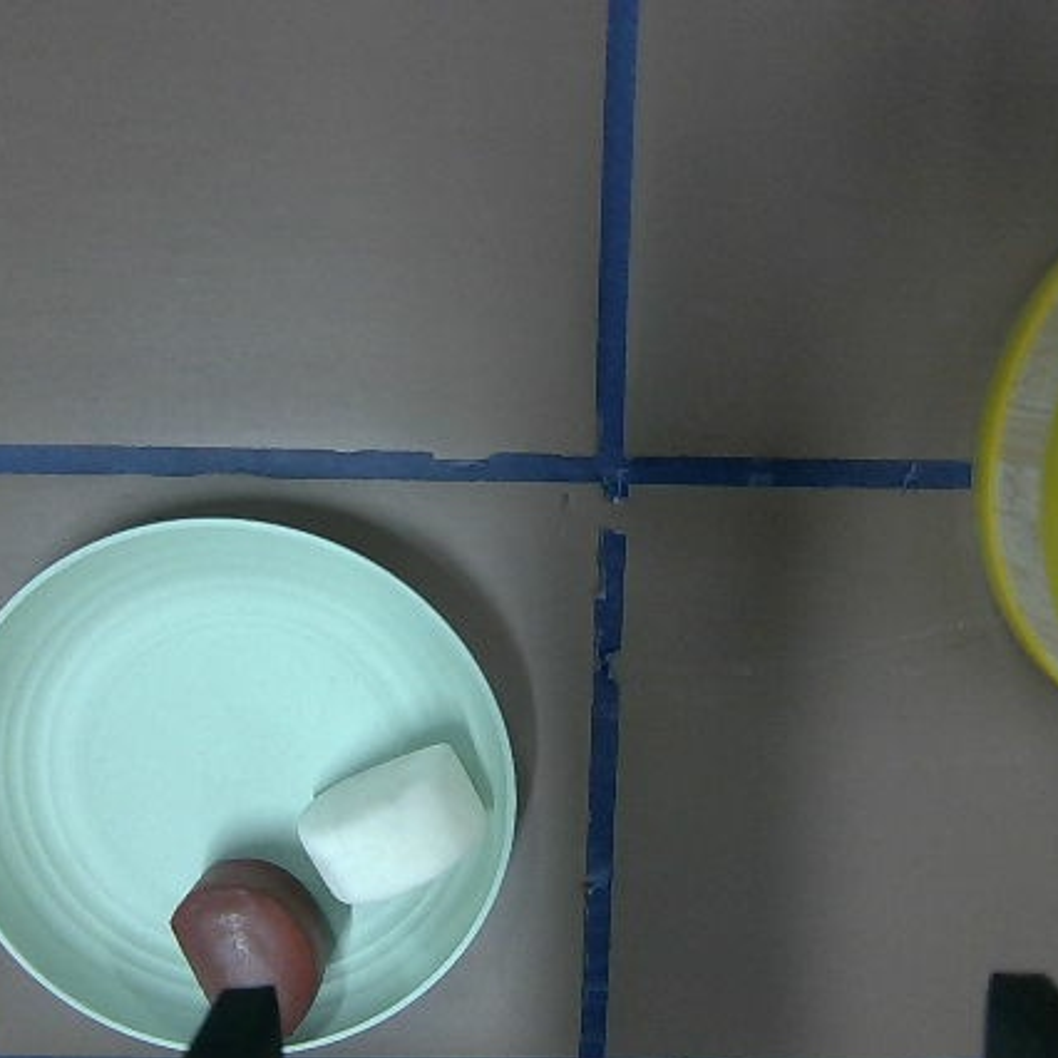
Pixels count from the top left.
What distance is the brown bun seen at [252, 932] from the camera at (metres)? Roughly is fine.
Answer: It's roughly 0.40 metres from the lens.
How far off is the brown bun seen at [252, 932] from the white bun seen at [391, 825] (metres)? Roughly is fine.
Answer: ~0.06 metres
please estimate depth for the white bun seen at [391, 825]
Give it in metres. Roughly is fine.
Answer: Around 0.39 metres.
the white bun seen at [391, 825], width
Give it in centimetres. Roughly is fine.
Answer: 6 centimetres, roughly.
